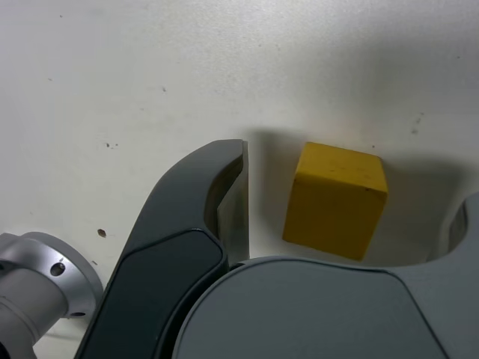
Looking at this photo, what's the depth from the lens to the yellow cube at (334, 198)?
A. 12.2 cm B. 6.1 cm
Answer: A
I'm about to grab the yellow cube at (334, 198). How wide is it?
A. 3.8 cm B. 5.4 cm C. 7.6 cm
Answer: A
